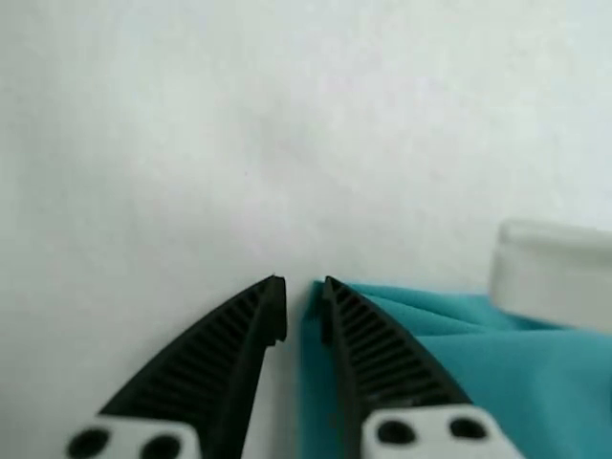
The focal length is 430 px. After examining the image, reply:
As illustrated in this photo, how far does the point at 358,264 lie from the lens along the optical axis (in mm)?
131

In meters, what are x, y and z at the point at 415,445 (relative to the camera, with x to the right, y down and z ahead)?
(0.018, 0.035, 0.071)

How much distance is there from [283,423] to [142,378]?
0.198 ft

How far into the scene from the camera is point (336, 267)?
13.1 cm

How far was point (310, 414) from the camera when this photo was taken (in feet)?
0.431

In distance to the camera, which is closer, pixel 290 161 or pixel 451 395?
pixel 451 395

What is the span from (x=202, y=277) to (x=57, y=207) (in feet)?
0.157

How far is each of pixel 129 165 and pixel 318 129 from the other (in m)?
0.058

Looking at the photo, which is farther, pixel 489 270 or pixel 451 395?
pixel 489 270

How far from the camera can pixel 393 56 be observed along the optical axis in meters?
0.128

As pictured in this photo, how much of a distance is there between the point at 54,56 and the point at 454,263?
0.439 ft

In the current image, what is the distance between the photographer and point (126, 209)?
130 millimetres

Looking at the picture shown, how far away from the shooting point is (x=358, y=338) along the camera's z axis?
10.1cm

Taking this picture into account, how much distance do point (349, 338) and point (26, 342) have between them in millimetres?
100

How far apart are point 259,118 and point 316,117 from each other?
17 millimetres

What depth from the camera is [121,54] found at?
0.128 meters

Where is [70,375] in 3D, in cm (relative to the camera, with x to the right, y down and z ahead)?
(-7.1, 4.4, 13.2)

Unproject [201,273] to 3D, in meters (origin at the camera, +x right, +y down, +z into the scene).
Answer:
(-0.031, 0.013, 0.131)

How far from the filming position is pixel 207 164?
0.129 meters

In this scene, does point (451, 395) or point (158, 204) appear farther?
point (158, 204)

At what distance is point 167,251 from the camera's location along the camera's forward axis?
0.428 ft
